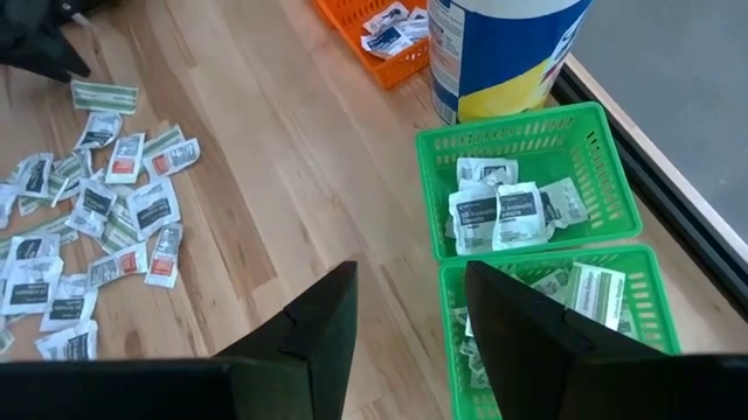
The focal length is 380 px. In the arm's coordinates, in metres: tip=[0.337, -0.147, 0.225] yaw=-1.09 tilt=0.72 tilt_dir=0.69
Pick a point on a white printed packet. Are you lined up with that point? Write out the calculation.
White printed packet: at (161, 272)
Where the gripper would land if it went straight down: (438, 314)
Gap right in the picture ≈ -0.271 m
Gap up in the picture ≈ 0.044 m
Picture right, in the arm's axes = (cos(yaw), sin(yaw)) = (cos(-1.09), sin(-1.09)) = (0.462, -0.887)
Picture up, in the arm's axes = (-sin(yaw), cos(yaw)) = (0.887, 0.462)
Move = gap right · picture right + gap up · picture up = -0.271 · (0.462, -0.887) + 0.044 · (0.887, 0.462) = (-0.086, 0.261) m
Target = tip + move = (0.337, -0.147) + (-0.086, 0.261) = (0.251, 0.114) m
Length of the move = √((-0.086)² + 0.261²) = 0.275 m
Lined up (within 0.02 m)? 0.275 ≥ 0.02, so no
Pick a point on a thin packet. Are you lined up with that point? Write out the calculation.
Thin packet: at (125, 263)
Where the gripper would land if it went straight down: (438, 314)
Gap right in the picture ≈ -0.313 m
Gap up in the picture ≈ 0.054 m
Picture right, in the arm's axes = (cos(yaw), sin(yaw)) = (cos(-1.09), sin(-1.09)) = (0.462, -0.887)
Picture up, in the arm's axes = (-sin(yaw), cos(yaw)) = (0.887, 0.462)
Move = gap right · picture right + gap up · picture up = -0.313 · (0.462, -0.887) + 0.054 · (0.887, 0.462) = (-0.097, 0.303) m
Target = tip + move = (0.337, -0.147) + (-0.097, 0.303) = (0.240, 0.156) m
Length of the move = √((-0.097)² + 0.303²) = 0.318 m
Lined up (within 0.02 m)? 0.318 ≥ 0.02, so no
